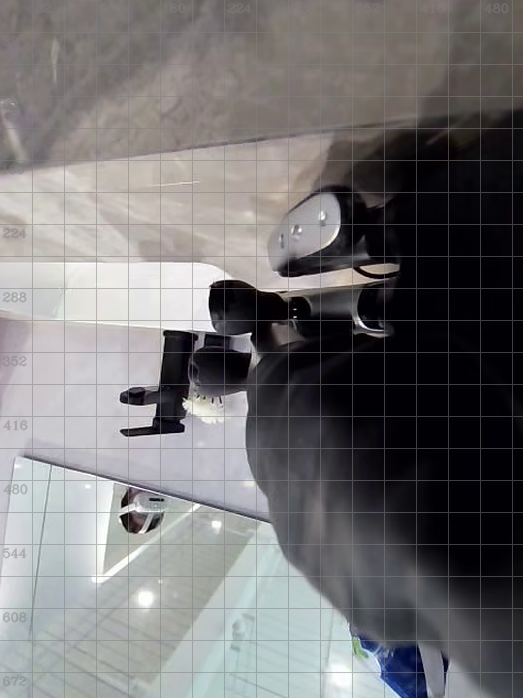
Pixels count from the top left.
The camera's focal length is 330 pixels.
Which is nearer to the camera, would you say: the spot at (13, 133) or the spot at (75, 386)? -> the spot at (13, 133)
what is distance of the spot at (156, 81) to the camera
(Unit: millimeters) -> 77 millimetres
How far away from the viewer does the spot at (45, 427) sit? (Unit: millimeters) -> 714 millimetres
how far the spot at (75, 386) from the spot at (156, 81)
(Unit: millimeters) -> 736 millimetres
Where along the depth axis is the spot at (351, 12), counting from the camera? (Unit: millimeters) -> 65 millimetres
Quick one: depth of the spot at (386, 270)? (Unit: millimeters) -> 141 millimetres
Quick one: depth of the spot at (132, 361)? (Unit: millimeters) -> 656 millimetres
